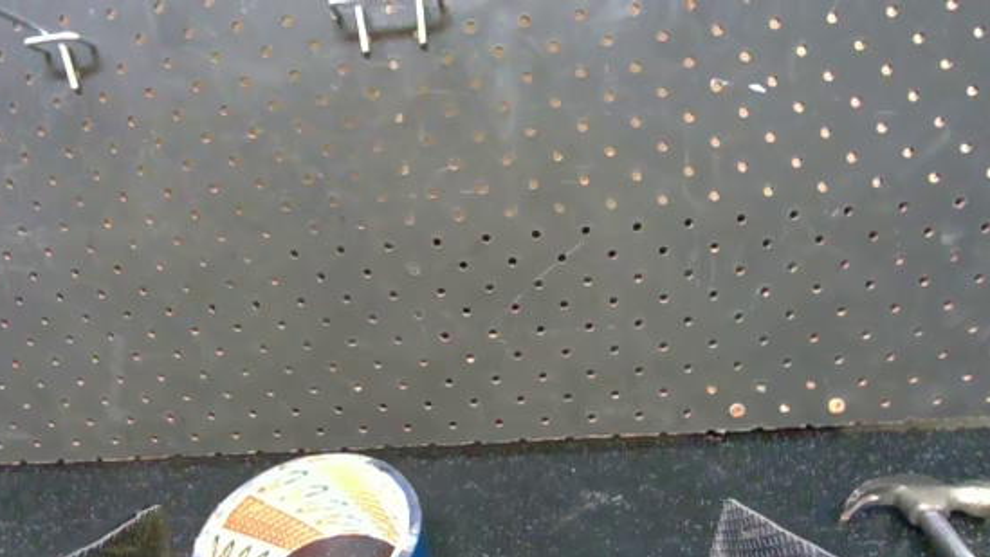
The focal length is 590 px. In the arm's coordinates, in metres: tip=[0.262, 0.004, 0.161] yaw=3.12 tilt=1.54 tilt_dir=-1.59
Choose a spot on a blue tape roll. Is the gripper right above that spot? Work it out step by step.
Blue tape roll: at (311, 552)
Spot straight below the gripper: below the image
Gap right in the image: about -0.083 m
Gap up in the image: about 0.122 m
Image right, in the arm's axes = (cos(yaw), sin(yaw)) = (cos(3.12), sin(3.12)) = (-1.000, 0.022)
Image up, in the arm's axes = (-sin(yaw), cos(yaw)) = (-0.022, -1.000)
Move = gap right * image right + gap up * image up = -0.083 * (-1.000, 0.022) + 0.122 * (-0.022, -1.000) = (0.080, -0.124) m
New position = tip + move = (0.262, 0.004) + (0.080, -0.124) = (0.342, -0.120) m
Length of the move = sqrt(0.080^2 + (-0.124)^2) = 0.148 m
Lined up (within 0.02 m)? 0.148 >= 0.02, so no
